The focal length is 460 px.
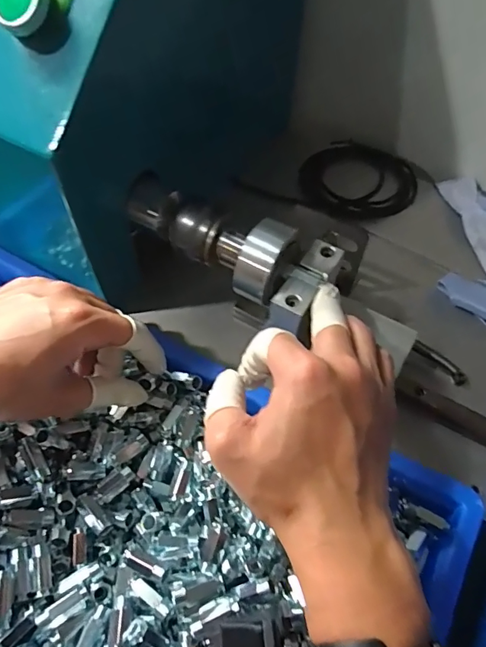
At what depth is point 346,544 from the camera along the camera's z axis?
18.2 cm

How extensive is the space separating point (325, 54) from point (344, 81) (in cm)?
3.2

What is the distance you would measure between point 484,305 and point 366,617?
283 millimetres

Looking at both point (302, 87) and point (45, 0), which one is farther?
point (302, 87)

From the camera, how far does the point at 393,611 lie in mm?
168

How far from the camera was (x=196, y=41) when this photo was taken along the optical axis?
0.54m

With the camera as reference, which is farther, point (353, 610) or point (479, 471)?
point (479, 471)

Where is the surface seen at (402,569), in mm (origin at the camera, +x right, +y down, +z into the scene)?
(67, 105, 184)

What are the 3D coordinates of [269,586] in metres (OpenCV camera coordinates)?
(0.014, 0.141, 0.231)

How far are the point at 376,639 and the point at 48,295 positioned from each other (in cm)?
22.5

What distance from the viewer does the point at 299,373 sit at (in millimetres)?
208

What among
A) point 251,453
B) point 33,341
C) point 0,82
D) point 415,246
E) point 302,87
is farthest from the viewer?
point 302,87

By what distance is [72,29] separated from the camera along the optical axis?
24.9 cm

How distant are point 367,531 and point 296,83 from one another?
463 mm

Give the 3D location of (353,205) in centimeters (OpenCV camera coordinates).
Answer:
(10.3, -10.8, 44.0)

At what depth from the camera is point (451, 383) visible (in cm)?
33.5

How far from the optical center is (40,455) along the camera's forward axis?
280 mm

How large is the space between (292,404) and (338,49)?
417 mm

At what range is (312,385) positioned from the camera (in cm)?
20.5

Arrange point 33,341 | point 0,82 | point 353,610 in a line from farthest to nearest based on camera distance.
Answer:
1. point 0,82
2. point 33,341
3. point 353,610

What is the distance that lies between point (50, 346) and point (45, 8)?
16.7 centimetres

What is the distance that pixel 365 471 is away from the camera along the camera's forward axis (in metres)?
0.20

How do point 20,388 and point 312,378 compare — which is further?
point 20,388
